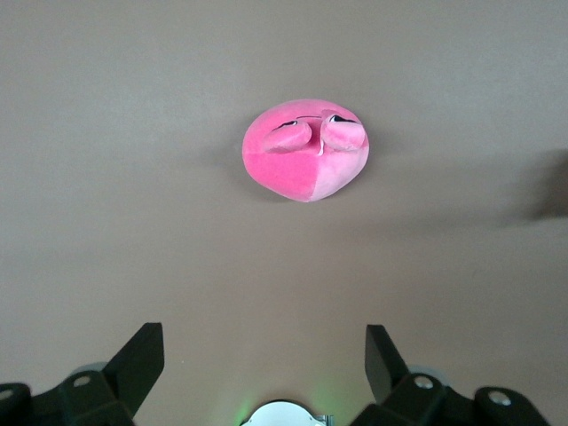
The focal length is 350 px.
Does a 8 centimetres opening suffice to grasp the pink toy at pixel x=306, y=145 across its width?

Nope

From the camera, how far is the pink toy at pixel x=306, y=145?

45.3 centimetres

